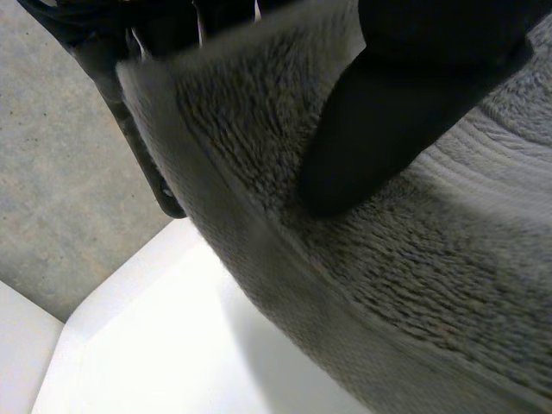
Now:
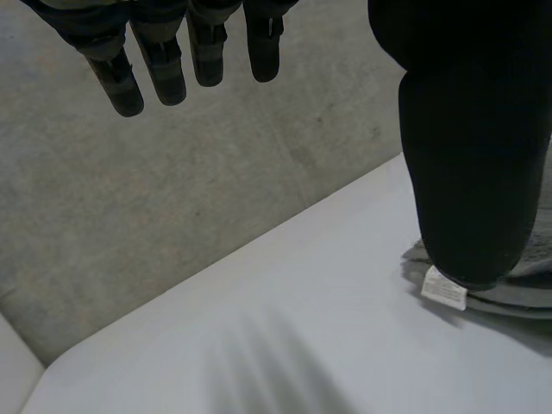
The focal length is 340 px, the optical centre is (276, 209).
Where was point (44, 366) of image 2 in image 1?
[62, 321]
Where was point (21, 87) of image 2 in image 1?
out of view
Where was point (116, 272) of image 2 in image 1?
[116, 200]
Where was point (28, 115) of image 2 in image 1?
out of view
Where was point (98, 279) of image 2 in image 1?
[96, 211]
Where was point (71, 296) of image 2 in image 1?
[69, 237]
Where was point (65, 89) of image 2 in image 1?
out of view
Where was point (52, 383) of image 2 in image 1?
[74, 334]
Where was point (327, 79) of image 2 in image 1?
out of view
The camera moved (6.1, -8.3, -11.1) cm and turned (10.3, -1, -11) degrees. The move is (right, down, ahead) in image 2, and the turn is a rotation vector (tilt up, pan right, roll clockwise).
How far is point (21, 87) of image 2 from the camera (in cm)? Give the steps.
Match in image 1: out of view, so can't triangulate
Estimated depth ≈ 53.2 cm
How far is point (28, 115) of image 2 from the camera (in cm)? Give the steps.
Match in image 1: out of view, so can't triangulate
Estimated depth ≈ 53.9 cm
